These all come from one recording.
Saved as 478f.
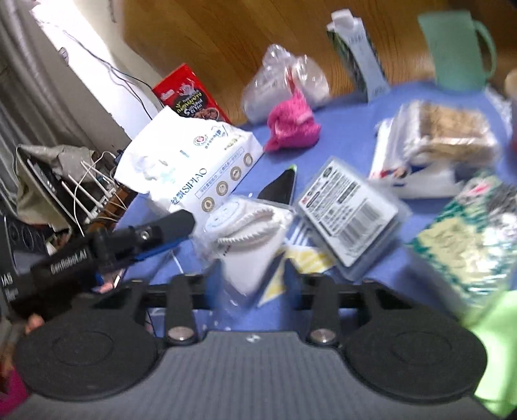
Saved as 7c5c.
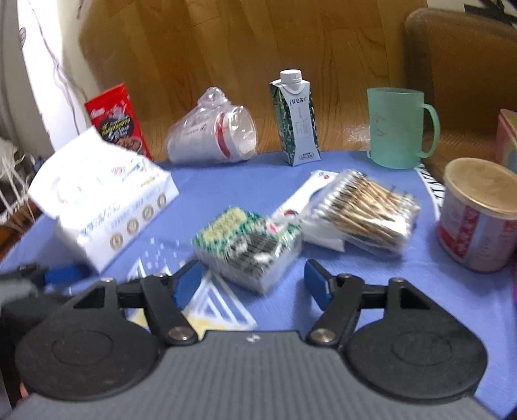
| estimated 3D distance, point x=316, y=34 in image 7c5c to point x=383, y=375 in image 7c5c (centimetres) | 41 |
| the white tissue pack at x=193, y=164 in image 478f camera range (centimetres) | 28 |
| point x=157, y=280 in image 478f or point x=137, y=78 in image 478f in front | point x=157, y=280 in image 478f |
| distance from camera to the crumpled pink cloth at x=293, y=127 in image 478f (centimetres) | 28 |
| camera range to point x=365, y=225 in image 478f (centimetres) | 13 |
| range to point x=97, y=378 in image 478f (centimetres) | 3 |
